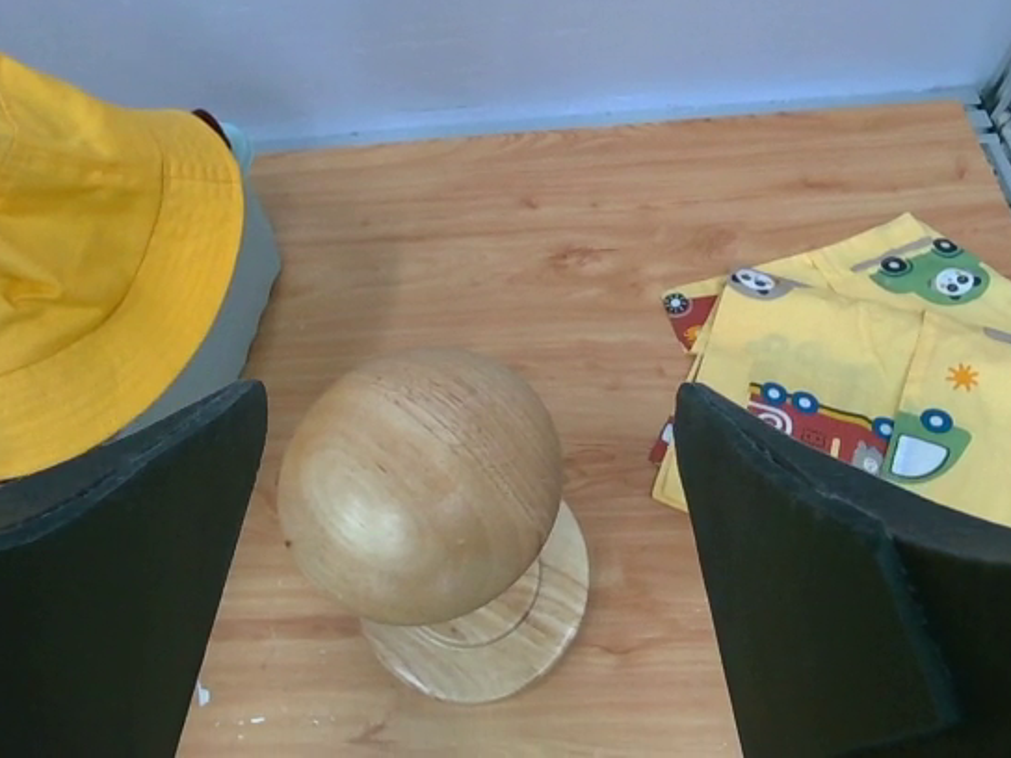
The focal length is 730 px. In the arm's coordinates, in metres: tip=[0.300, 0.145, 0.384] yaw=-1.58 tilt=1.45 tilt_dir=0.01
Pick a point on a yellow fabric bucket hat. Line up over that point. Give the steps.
Yellow fabric bucket hat: at (77, 220)
Spot straight below the gripper: (557, 651)
Gap right in the picture: about -0.238 m
Gap up in the picture: about 0.184 m
Picture right, in the arm's axes = (cos(yaw), sin(yaw)) = (cos(-1.58), sin(-1.58)) = (-0.009, -1.000)
Picture up, in the arm's axes = (-sin(yaw), cos(yaw)) = (1.000, -0.009)
Move = gap right * picture right + gap up * picture up = -0.238 * (-0.009, -1.000) + 0.184 * (1.000, -0.009) = (0.186, 0.236) m
Goal = tip + move = (0.300, 0.145) + (0.186, 0.236) = (0.486, 0.381) m
Distance to move = sqrt(0.186^2 + 0.236^2) = 0.300 m
Lined up already (within 0.02 m)? 0.300 >= 0.02, so no
